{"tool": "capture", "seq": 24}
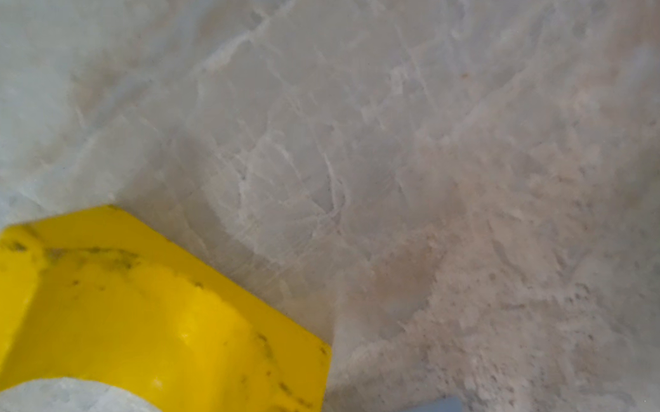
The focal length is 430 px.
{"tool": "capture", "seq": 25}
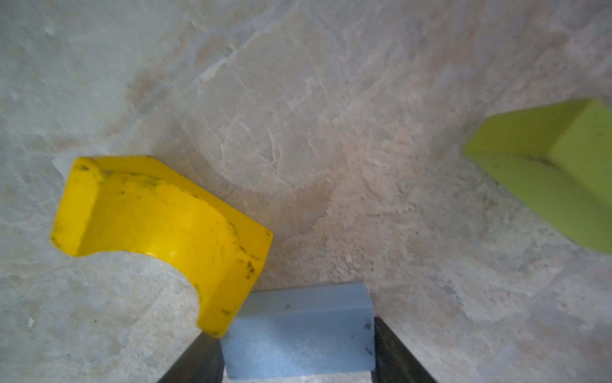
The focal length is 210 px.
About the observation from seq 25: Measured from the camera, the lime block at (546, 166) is 57 mm away.
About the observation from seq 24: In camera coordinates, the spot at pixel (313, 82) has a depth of 91 mm.
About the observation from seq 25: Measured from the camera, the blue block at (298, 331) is 81 mm away.
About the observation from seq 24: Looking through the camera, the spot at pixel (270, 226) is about 96 mm away.
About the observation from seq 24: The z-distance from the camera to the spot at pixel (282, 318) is 94 mm.
